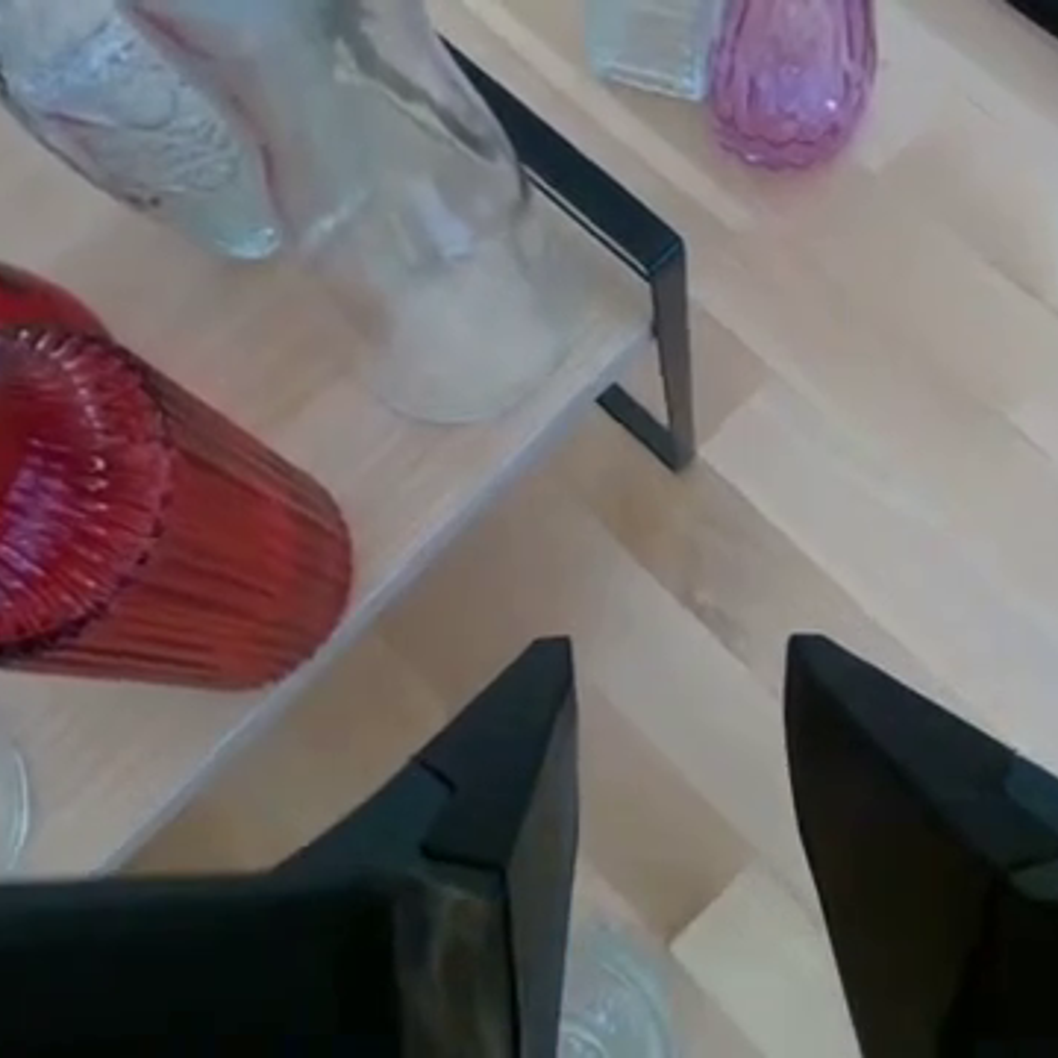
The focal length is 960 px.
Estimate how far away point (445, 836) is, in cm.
6.5
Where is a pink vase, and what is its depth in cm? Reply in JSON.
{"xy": [797, 45], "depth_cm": 36.0}
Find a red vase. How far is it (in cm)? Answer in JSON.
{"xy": [98, 542], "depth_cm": 14.7}
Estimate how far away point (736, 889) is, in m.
0.351
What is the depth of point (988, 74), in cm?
41.0
